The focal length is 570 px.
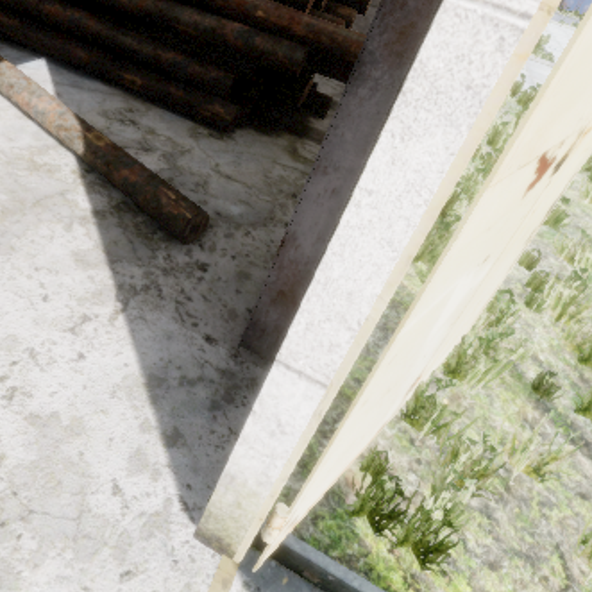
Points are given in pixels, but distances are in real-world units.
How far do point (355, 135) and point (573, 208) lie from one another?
6.59 m

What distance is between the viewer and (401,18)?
258 cm

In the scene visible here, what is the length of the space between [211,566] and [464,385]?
2.48 metres

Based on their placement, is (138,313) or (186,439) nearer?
(186,439)

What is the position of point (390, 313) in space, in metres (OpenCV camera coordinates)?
(0.73, 0.10, 4.99)

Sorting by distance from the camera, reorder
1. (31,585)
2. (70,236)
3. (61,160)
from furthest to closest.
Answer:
(61,160)
(70,236)
(31,585)

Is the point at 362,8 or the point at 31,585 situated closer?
the point at 31,585

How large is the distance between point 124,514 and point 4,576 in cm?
56

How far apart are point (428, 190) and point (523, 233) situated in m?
1.96

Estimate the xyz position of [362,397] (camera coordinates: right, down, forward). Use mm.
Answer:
(208, 334, 2165)

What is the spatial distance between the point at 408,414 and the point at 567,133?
2240mm

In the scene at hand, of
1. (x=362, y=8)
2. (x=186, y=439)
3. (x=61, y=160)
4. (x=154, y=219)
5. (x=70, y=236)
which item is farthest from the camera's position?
(x=362, y=8)

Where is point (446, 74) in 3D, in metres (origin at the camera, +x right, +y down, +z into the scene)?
(0.38, -0.58, 1.48)

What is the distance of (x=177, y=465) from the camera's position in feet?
10.0

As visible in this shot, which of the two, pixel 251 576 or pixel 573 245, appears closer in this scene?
pixel 251 576

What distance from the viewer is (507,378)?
4.90 m

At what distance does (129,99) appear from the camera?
20.5 ft

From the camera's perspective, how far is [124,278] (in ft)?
12.9

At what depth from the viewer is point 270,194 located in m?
5.64

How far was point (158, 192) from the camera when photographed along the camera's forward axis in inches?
173

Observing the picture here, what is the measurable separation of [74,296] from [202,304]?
90 cm

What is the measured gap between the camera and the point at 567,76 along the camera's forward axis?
157 centimetres

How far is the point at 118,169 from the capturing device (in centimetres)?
453
